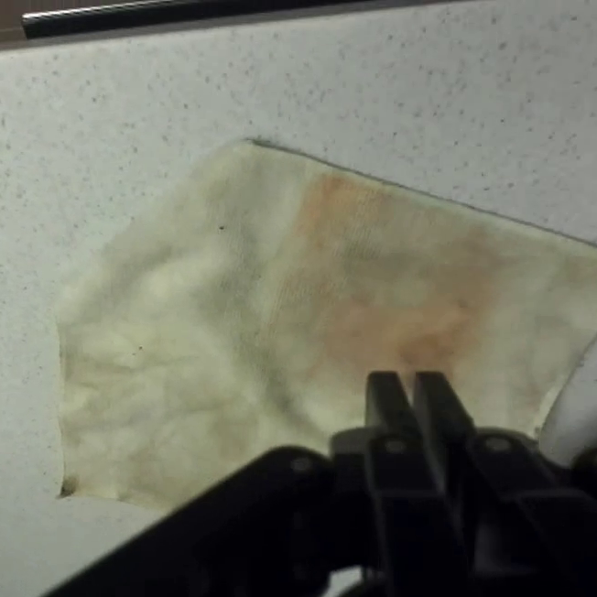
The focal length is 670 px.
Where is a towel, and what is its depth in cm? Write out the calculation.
Location: (302, 277)
Opposite edges: (60, 354), (595, 247)
Size in pixels = √((595 − 60)² + (354 − 247)²) = 546 px
True size ≈ 30.8 cm
Depth = focal length × true size / size in pixels = 670 × 30.8 / 546 = 37.8 cm
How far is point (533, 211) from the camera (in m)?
0.315
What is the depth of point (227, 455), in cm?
44.6
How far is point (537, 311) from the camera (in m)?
0.343
